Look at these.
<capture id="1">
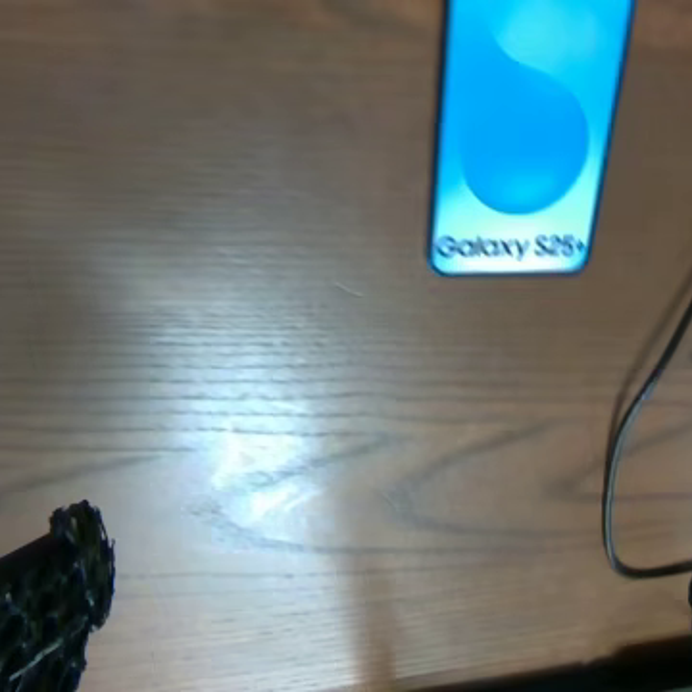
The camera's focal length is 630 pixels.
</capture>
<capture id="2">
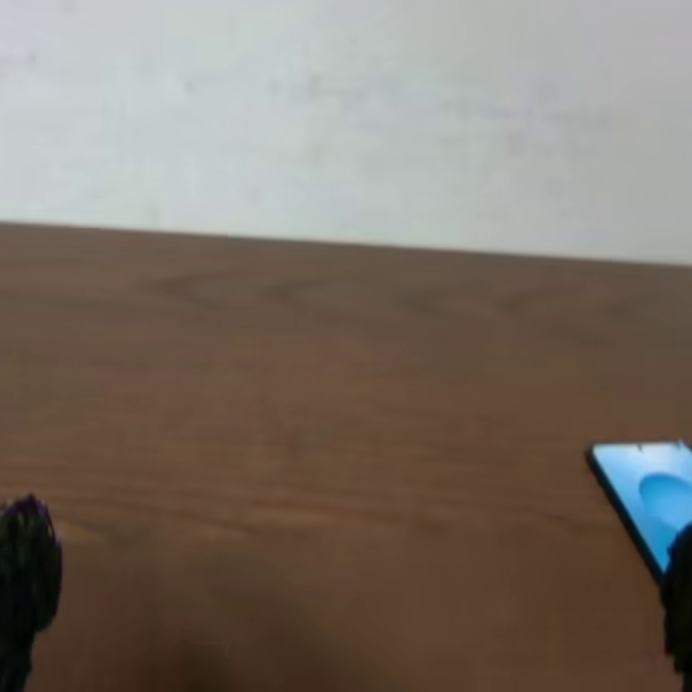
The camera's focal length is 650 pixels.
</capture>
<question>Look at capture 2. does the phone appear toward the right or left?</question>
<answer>right</answer>
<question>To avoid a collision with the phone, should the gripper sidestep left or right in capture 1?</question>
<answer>left</answer>
